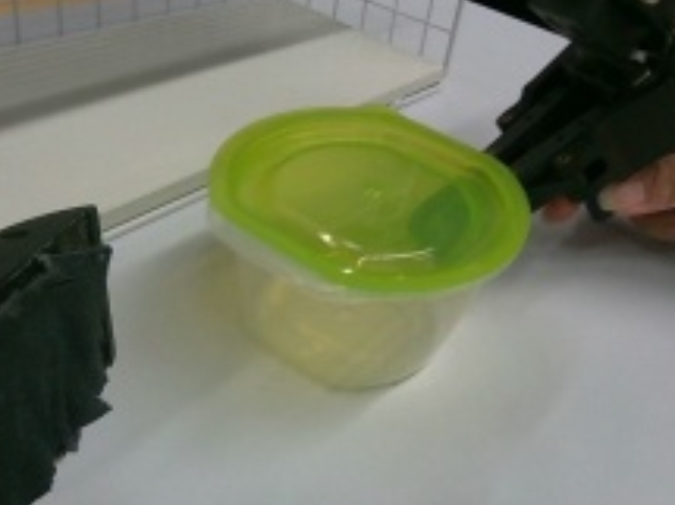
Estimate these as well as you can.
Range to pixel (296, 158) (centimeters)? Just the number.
24.4
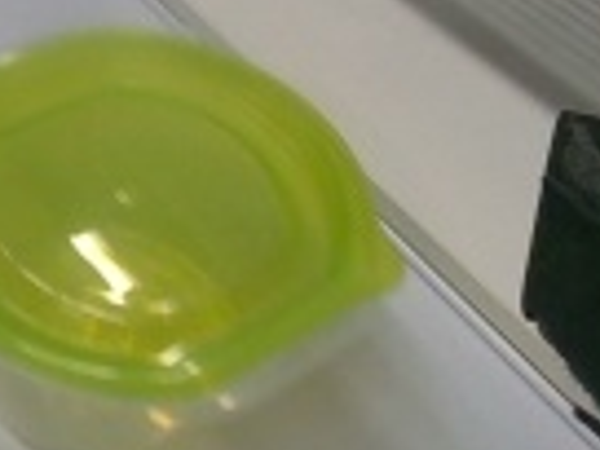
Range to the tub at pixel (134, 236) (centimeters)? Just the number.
20.6
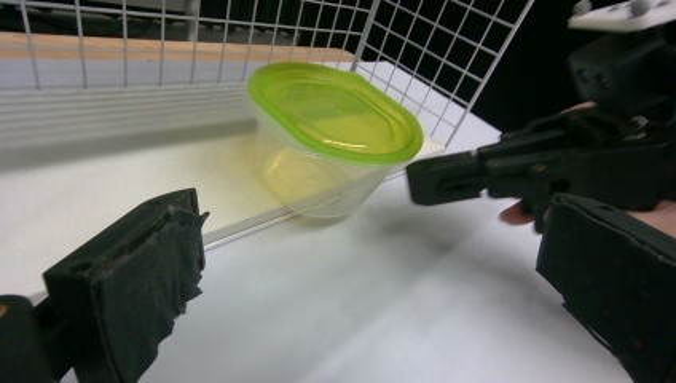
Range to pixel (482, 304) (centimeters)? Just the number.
22.9
